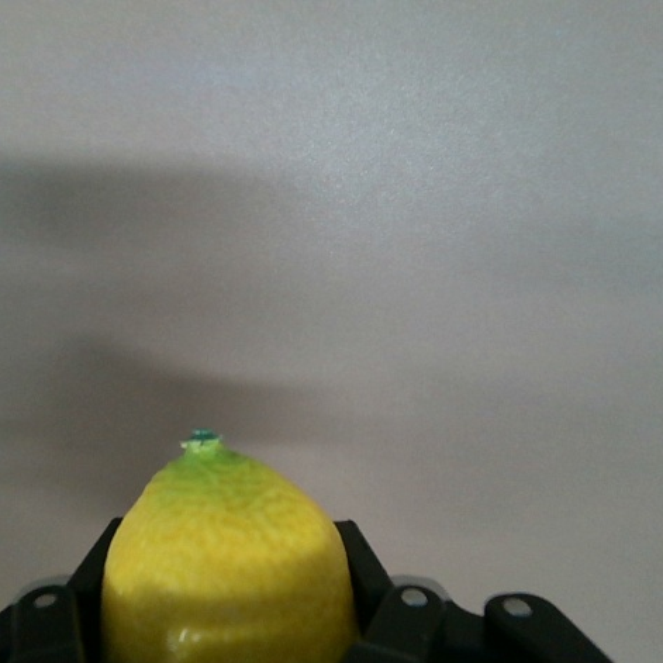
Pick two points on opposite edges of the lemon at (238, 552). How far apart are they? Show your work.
Actual size ≈ 5.1 cm
Edge pixels: (109, 552), (344, 552)
Apparent size = 344 − 109 = 235 px
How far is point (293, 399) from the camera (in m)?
0.241
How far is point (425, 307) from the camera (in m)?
0.233
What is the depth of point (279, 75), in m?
0.203
